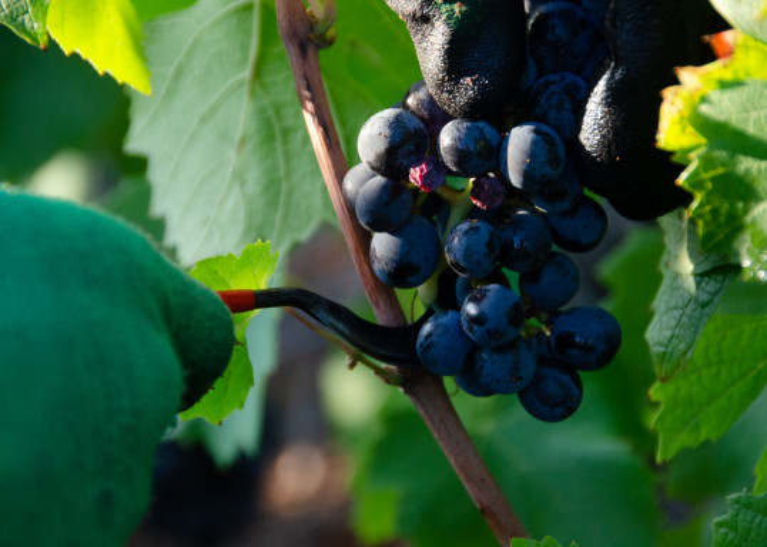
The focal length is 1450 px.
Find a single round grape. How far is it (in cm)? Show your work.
Pixel: (407, 254)
Endpoints: (378, 277), (435, 230)
Span in pixels = √((435 − 378)² + (277 − 230)²) = 74 px
Actual span ≈ 1.6 cm
Depth = focal length × actual span ÷ span in pixels = 1450 × 1.6 ÷ 74 = 31.4 cm
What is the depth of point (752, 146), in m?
0.288
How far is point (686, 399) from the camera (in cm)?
34.9
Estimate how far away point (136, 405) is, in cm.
26.9
